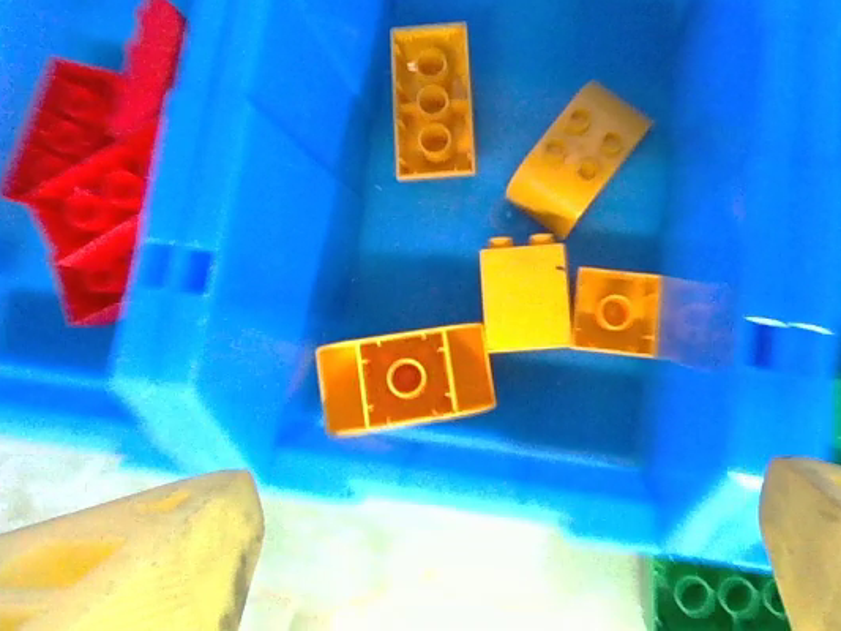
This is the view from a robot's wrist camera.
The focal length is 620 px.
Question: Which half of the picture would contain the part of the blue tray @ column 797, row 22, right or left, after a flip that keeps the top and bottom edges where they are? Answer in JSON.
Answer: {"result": "left"}

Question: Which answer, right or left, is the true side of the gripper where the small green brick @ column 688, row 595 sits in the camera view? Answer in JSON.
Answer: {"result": "right"}

